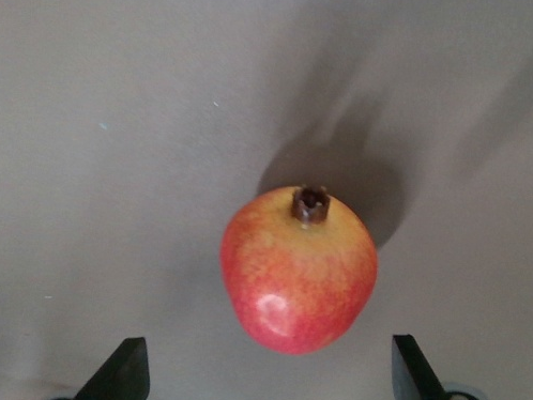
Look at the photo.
The red fruit has a width of 6.8 centimeters.
The depth at the red fruit is 17.3 centimeters.
